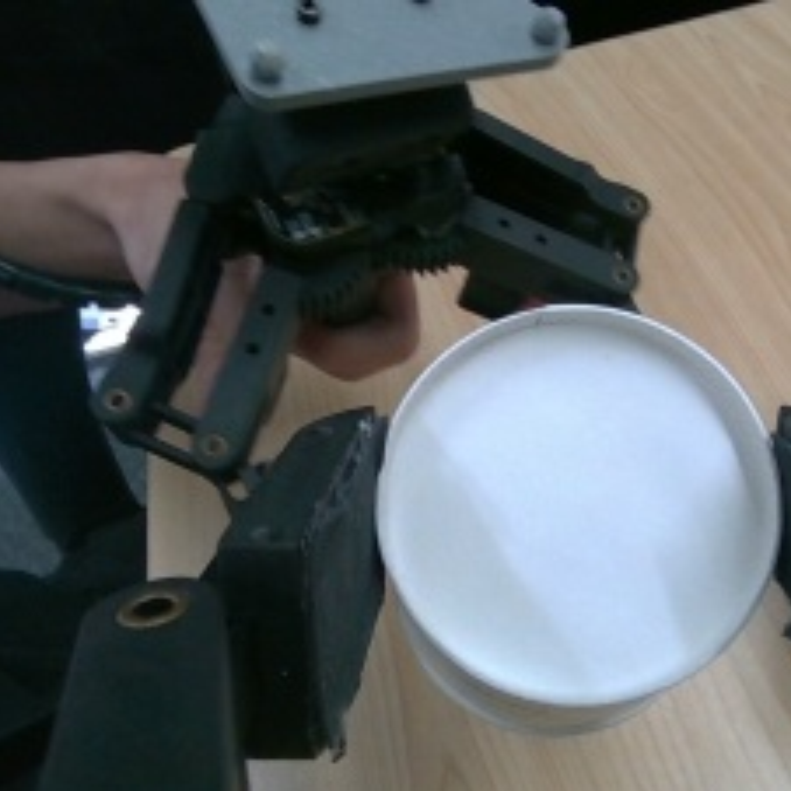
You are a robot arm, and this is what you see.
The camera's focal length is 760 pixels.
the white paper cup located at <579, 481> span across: 50mm
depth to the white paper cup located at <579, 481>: 97mm
